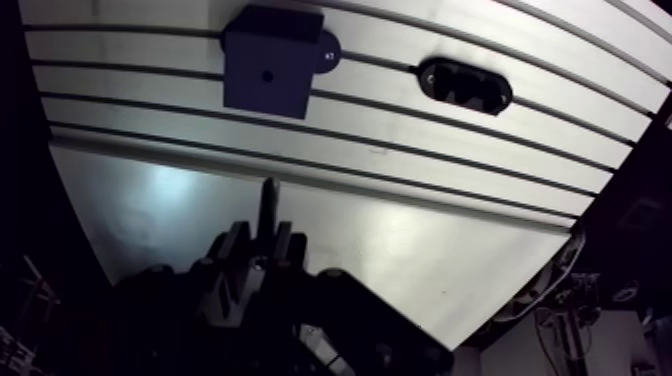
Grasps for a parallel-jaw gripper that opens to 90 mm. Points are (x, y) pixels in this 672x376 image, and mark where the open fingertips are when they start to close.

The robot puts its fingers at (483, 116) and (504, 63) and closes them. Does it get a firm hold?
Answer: Yes

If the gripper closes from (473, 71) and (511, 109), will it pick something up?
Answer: No

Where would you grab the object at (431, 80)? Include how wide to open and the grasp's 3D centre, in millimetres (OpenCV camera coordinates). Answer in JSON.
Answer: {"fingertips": [[461, 112], [484, 55]], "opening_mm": 70, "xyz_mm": [142, -114, 357]}

